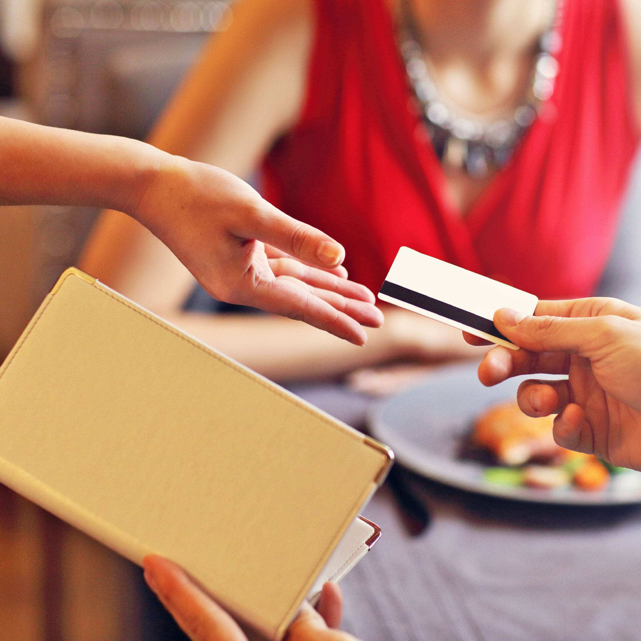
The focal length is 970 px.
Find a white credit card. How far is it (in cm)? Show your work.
Position in the image: (452, 294)
Endpoints: (387, 275), (532, 313)
Apparent size = sqrt((532 - 387)^2 + (313 - 275)^2) = 150 px
True size: about 8.8 cm
Distance from the camera = focal length * true size / apparent size = 970 * 8.8 / 150 = 56.9 cm
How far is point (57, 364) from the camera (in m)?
0.525
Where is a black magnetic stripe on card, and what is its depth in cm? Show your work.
Position in the image: (441, 309)
Endpoints: (383, 286), (510, 341)
Apparent size = sqrt((510 - 383)^2 + (341 - 286)^2) = 138 px
True size: about 8.0 cm
Distance from the camera = focal length * true size / apparent size = 970 * 8.0 / 138 = 56.2 cm
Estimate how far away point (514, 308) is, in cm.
57.3
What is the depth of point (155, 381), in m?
0.513
